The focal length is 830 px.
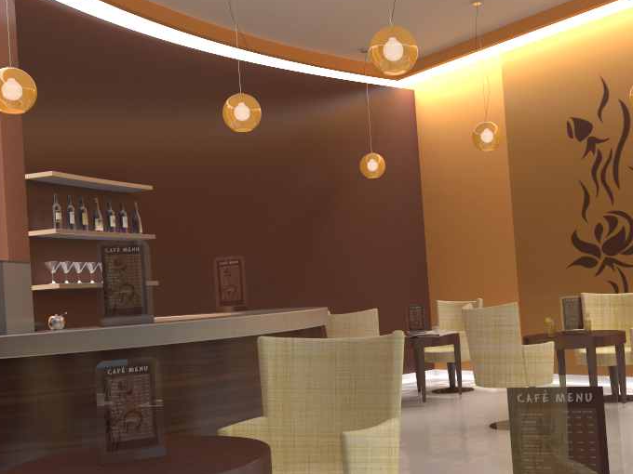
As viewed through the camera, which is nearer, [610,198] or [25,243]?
[25,243]

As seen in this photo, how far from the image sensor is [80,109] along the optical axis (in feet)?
24.0

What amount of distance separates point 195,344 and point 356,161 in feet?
21.2

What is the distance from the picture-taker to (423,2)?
8214 millimetres

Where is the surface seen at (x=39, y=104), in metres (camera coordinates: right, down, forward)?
(-2.21, -1.06, 6.86)

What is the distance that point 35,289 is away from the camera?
21.5ft

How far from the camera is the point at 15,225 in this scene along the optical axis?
6.64m

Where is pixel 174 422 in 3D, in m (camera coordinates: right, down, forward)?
(-0.67, 0.88, 3.93)

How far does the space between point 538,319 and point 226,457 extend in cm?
719

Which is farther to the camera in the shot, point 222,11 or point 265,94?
point 265,94

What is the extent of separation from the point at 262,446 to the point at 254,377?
144 centimetres

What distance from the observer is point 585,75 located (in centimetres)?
873

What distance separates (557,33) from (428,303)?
3.73 meters

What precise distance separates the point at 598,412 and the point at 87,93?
6.74 meters

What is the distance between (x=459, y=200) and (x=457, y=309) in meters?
1.54

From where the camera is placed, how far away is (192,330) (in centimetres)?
397

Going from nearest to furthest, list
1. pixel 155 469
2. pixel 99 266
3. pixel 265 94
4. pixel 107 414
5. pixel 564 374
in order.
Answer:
pixel 155 469 → pixel 107 414 → pixel 99 266 → pixel 564 374 → pixel 265 94

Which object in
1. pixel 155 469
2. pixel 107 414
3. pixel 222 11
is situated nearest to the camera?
pixel 155 469

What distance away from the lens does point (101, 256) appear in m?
4.07

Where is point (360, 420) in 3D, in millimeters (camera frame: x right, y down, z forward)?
(188, 781, 3474)

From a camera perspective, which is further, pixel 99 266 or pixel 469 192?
pixel 469 192

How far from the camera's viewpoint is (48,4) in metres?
7.09

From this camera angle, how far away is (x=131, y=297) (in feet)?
13.5
